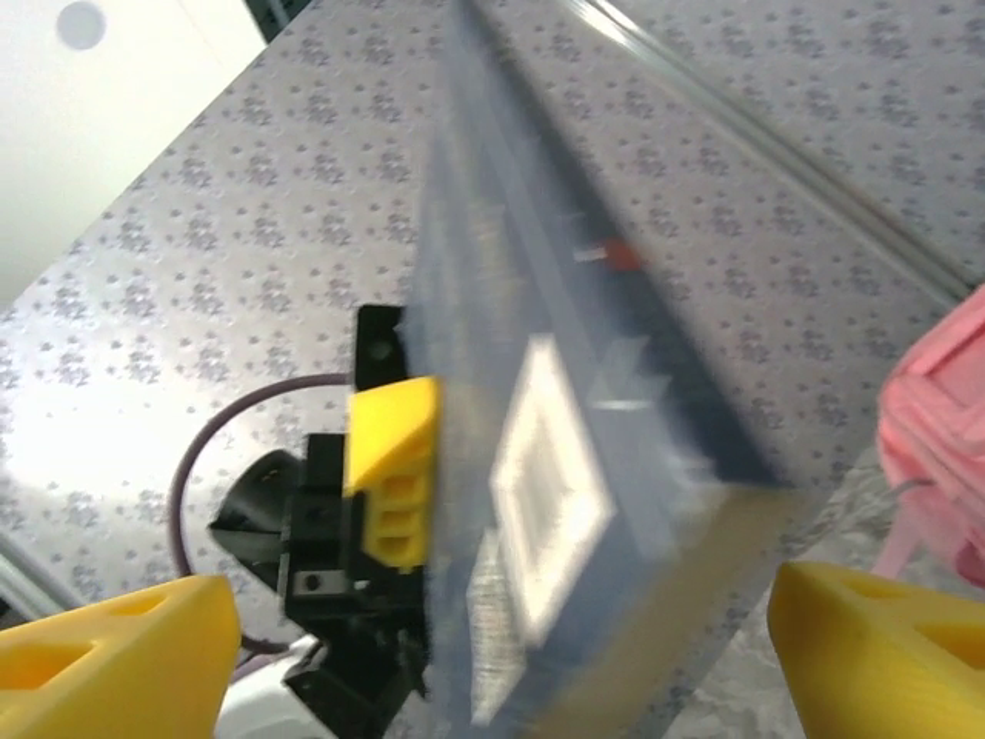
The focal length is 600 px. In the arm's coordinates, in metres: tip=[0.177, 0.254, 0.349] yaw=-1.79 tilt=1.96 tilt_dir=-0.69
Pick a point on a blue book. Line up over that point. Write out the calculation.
Blue book: at (610, 508)
Where the gripper would land: (502, 599)
Error right in the picture ≈ 0.019 m
Error up in the picture ≈ -0.036 m, ignoring height (the point only appears above the landing spot because of the viewpoint)
Picture right, in the arm's axes = (cos(yaw), sin(yaw)) = (cos(-1.79), sin(-1.79)) = (-0.217, -0.976)
Picture up, in the arm's axes = (-sin(yaw), cos(yaw)) = (0.976, -0.217)
Move = error right * picture right + error up * picture up = 0.019 * (-0.217, -0.976) + (-0.036) * (0.976, -0.217) = (-0.039, -0.011) m
Goal = tip + move = (0.177, 0.254) + (-0.039, -0.011) = (0.138, 0.243) m
Length of the move = sqrt((-0.039)^2 + (-0.011)^2) = 0.041 m
Lined up already (within 0.02 m)? 0.041 >= 0.02, so no
